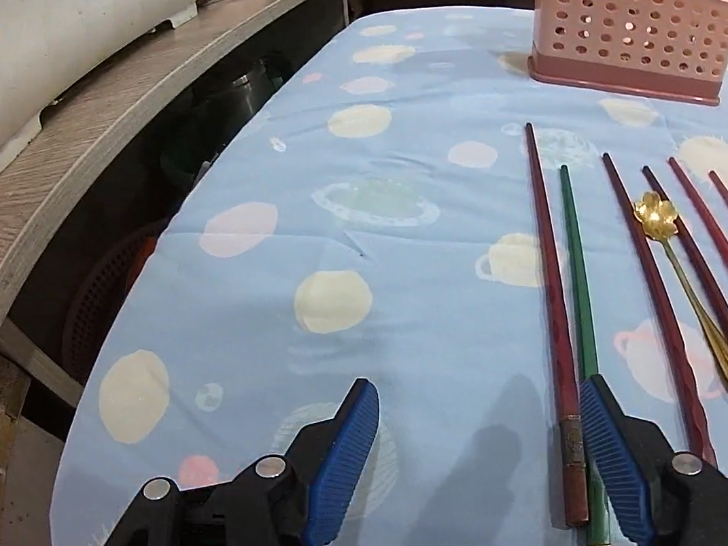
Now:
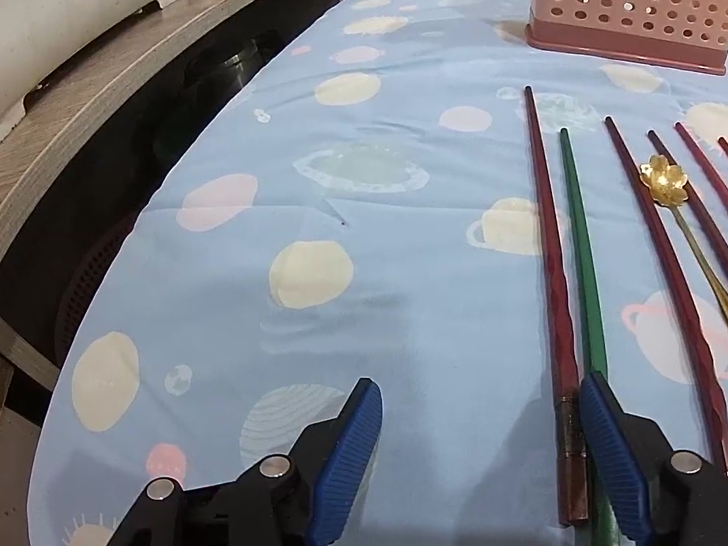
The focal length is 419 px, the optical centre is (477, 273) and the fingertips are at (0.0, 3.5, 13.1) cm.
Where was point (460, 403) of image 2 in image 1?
[472, 421]
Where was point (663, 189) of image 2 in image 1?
[654, 224]
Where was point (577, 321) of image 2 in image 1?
[575, 347]
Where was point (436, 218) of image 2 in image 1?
[447, 252]
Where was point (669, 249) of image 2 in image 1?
[658, 280]
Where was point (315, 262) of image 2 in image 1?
[336, 290]
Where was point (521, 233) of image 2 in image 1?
[524, 266]
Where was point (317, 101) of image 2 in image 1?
[331, 133]
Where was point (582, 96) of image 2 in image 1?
[582, 132]
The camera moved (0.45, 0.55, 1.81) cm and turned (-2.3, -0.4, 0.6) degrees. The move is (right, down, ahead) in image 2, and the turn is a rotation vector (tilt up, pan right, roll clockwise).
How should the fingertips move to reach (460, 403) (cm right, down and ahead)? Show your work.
In image 1: (472, 421)
Lens distortion: small
With the camera's turn undone = (472, 421) rotated by (2.3, 0.4, -0.6) degrees = (476, 402)
Shift in x = 476 − 460 = 16 px
Pixels from centre = 476 − 477 = -1 px
Depth = (focal length × move right − pixels from centre × move ahead) ÷ shift = (419 × 0.45 − (-1) × 1.81) ÷ 16 = (188.55 − (-1.81)) ÷ 16 = 190.36 ÷ 16 = 11.9 cm
Right of the camera = (x − centre x) × depth ÷ focal length = (460 − 477) × 11.9 ÷ 419 = -0.5 cm
Down from the camera = (y − centre y) × depth ÷ focal length = (403 − 273) × 11.9 ÷ 419 = 3.7 cm
Offset = (right, down, depth) − fingertips = (-0.5, 3.7, 11.9) − (0.0, 3.5, 13.1) = (-0.5, 0.2, -1.2) cm
Would the fingertips close on that exact spot? yes
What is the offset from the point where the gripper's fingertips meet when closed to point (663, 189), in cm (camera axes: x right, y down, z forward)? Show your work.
In image 1: (654, 224)
Lens distortion: too large to triangulate
Estimated depth ≈ 18.4 cm
Right of the camera ≈ 8.9 cm
Down from the camera ≈ -4.0 cm
Offset = (right, down, depth) − fingertips = (8.9, -4.0, 18.4) − (0.0, 3.5, 13.1) = (8.9, -7.5, 5.3) cm
Would the fingertips close on that exact spot? no
